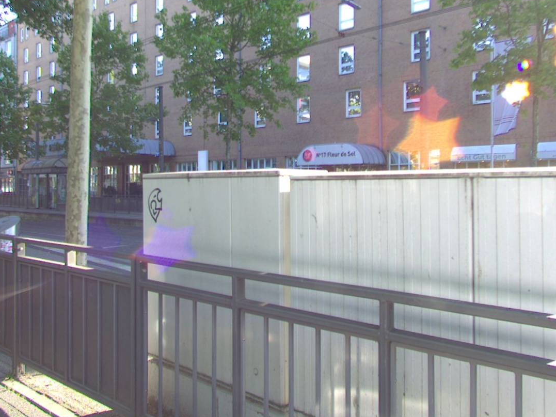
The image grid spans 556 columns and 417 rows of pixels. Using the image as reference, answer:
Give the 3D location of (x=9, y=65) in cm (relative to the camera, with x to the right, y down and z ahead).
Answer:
(-2072, -1071, 3765)

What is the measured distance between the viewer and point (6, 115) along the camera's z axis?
36.0m

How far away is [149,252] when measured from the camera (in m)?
12.9

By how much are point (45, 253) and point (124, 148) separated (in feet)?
59.6

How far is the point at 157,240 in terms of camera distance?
16.2 meters

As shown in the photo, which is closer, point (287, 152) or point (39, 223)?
point (39, 223)

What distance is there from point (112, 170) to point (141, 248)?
3829 centimetres

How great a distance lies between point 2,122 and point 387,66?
27344 millimetres

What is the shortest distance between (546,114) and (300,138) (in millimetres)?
14723

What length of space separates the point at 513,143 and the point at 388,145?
6.73 m

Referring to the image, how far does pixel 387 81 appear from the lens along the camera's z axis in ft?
102

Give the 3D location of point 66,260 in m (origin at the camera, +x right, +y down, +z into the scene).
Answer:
(-4.13, 0.99, 9.81)

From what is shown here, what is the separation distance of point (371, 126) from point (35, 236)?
20.8m

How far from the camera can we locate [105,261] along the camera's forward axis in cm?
992

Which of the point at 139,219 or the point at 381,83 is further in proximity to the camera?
the point at 381,83

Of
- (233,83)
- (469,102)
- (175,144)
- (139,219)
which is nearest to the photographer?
(139,219)

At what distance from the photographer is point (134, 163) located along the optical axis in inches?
1846

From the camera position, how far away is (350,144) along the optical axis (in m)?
29.8

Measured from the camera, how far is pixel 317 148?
1215 inches

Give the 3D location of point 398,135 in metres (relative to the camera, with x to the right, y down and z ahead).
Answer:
(6.98, -4.20, 30.73)

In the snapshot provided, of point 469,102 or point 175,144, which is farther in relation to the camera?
point 175,144

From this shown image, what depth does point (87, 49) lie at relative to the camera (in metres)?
4.05

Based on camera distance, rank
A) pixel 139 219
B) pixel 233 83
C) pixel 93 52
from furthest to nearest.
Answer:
pixel 233 83 > pixel 93 52 > pixel 139 219
